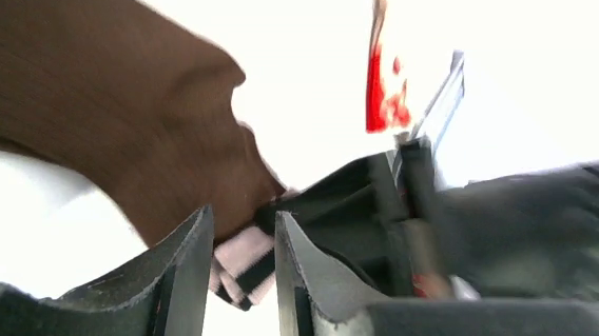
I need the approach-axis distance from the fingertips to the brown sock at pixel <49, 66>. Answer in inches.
Around 1.7 in forward.
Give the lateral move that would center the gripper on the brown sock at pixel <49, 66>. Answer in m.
Maybe 0.073 m to the left.
